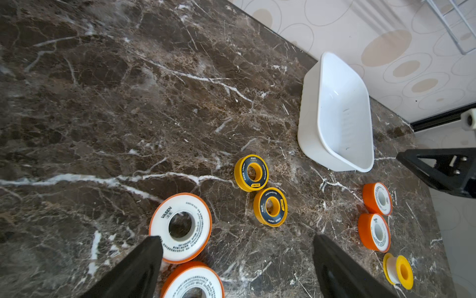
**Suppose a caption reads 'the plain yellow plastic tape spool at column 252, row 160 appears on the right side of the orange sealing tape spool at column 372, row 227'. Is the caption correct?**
no

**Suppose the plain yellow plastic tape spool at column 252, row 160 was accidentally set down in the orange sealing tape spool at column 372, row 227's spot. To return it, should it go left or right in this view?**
left

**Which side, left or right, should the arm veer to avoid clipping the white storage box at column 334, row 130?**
left

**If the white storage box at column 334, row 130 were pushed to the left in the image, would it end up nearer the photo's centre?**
yes

